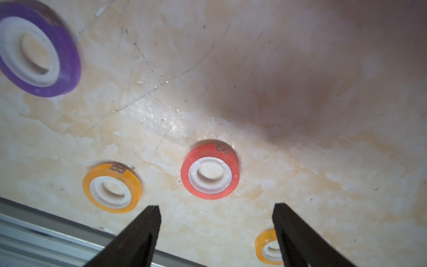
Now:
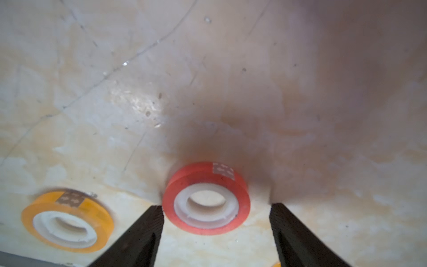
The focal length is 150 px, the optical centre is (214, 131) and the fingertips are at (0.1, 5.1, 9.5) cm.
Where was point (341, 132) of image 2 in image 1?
[297, 126]
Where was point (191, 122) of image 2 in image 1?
[203, 117]
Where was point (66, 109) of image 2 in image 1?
[127, 107]
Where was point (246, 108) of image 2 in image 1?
[236, 109]
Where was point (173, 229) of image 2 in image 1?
[184, 197]
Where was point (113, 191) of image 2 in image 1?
[146, 164]
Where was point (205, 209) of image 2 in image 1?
[209, 180]
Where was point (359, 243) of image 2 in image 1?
[323, 215]
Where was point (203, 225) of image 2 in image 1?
[207, 191]
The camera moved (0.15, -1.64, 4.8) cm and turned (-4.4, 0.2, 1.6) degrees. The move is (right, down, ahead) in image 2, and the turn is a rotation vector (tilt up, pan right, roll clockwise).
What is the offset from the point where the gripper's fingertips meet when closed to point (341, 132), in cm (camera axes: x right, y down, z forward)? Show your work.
In image 1: (297, 126)
Lens distortion: small
Without the rotation = (297, 126) rotated by (4.4, -0.2, -1.6) degrees = (296, 112)
Disparity in x = 296 − 341 = -45 px
Pixels from centre = 296 − 214 = 82 px
Depth = (focal length × move right − pixels from centre × move ahead) ÷ disparity = (150 × 0.15 − 82 × 4.8) ÷ (-45) = (22.5 − 393.6) ÷ (-45) = -371.1 ÷ (-45) = 8.2 cm
Right of the camera = (x − centre x) × depth ÷ focal length = (341 − 214) × 8.2 ÷ 150 = 6.9 cm
Down from the camera = (y − centre y) × depth ÷ focal length = (132 − 131) × 8.2 ÷ 150 = 0.1 cm
Offset = (right, down, depth) − fingertips = (6.9, 0.1, 8.2) − (0.1, 5.1, 9.5) = (6.8, -5.0, -1.3) cm
Is that point where the fingertips would close? no
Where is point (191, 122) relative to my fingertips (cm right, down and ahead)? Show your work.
In image 1: (203, 117)
Lens distortion: small
Without the rotation = (203, 117) rotated by (4.4, -0.2, -1.6) degrees = (202, 106)
Disparity in y = 106 − 122 = -16 px
Pixels from centre = 106 − 131 = -25 px
Depth = (focal length × move down − pixels from centre × move ahead) ÷ disparity = (150 × (-1.64) − (-25) × 4.8) ÷ (-16) = (-246 − (-120)) ÷ (-16) = -126 ÷ (-16) = 7.9 cm
Right of the camera = (x − centre x) × depth ÷ focal length = (191 − 214) × 7.9 ÷ 150 = -1.2 cm
Down from the camera = (y − centre y) × depth ÷ focal length = (122 − 131) × 7.9 ÷ 150 = -0.5 cm
Offset = (right, down, depth) − fingertips = (-1.2, -0.5, 7.9) − (0.1, 5.1, 9.5) = (-1.3, -5.6, -1.6) cm
Is that point where the fingertips would close? no
